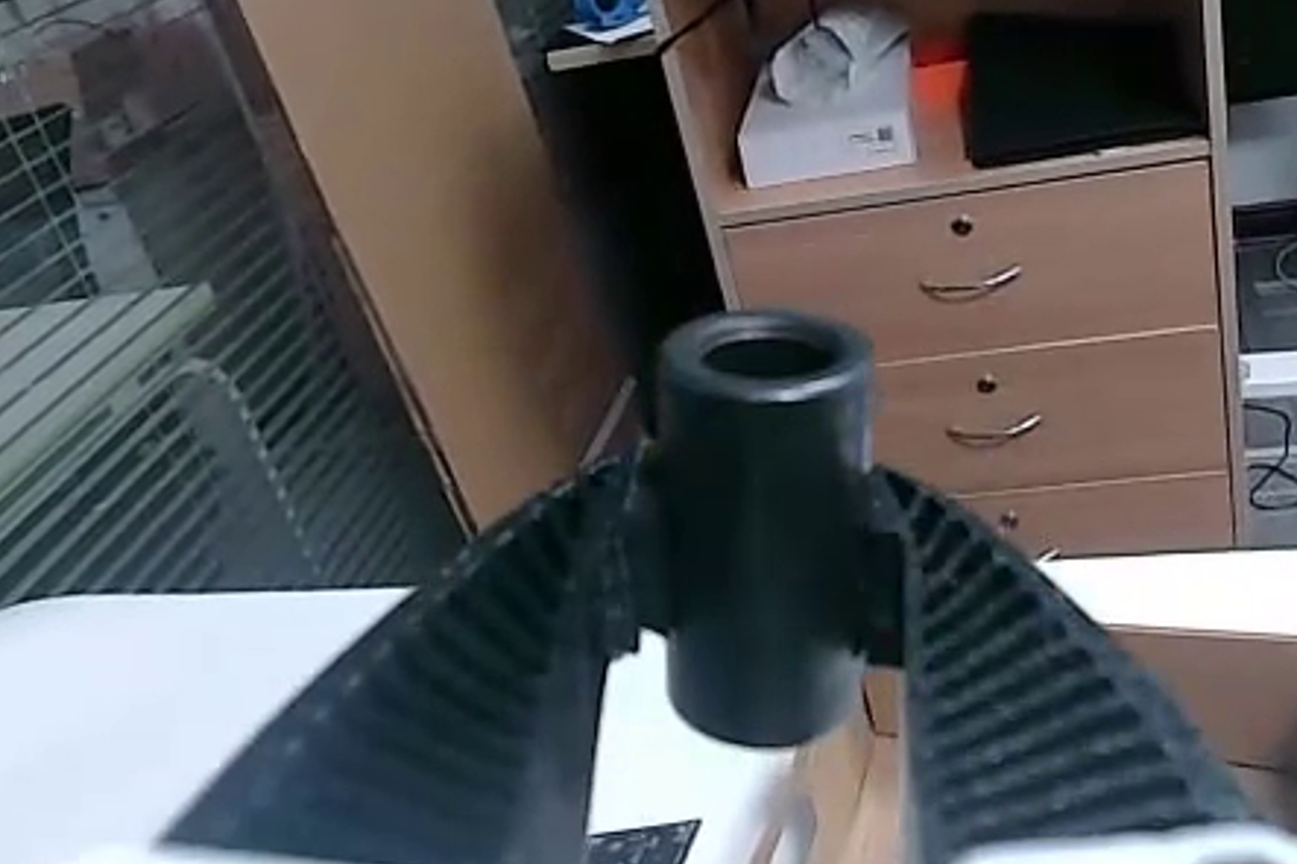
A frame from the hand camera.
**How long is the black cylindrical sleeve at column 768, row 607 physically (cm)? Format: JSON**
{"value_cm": 4.5}

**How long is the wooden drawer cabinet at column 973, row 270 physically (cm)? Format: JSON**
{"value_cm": 56.3}

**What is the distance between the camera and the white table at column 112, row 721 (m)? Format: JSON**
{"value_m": 0.695}

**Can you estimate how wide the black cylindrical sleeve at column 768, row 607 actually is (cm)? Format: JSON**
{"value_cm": 2.0}

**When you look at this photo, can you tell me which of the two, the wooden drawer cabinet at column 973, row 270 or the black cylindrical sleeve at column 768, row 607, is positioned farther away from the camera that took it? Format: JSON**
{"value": "wooden drawer cabinet"}

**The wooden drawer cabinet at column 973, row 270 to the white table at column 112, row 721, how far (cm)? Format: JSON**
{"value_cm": 108.7}

